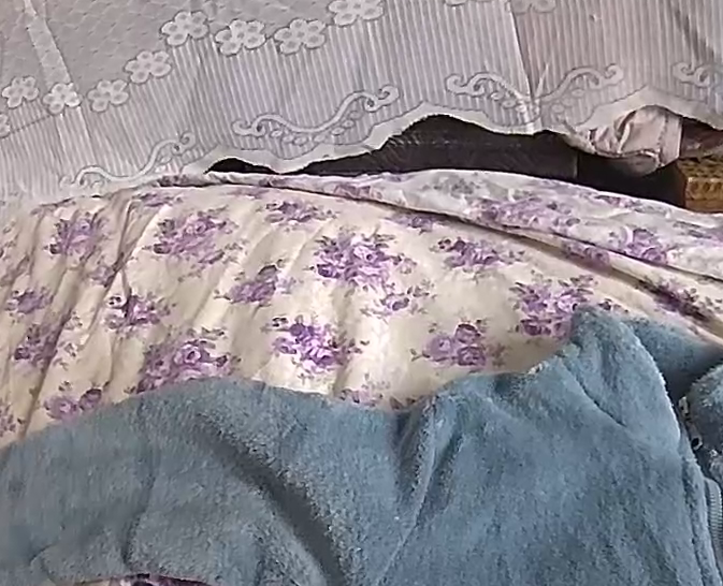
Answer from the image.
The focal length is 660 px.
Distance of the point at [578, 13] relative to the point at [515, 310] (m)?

0.323m.

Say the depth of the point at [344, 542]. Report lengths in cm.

27.0cm.

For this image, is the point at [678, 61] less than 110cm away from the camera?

Yes.

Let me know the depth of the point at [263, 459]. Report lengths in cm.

30.5cm.

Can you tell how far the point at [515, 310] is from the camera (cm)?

43.6cm.

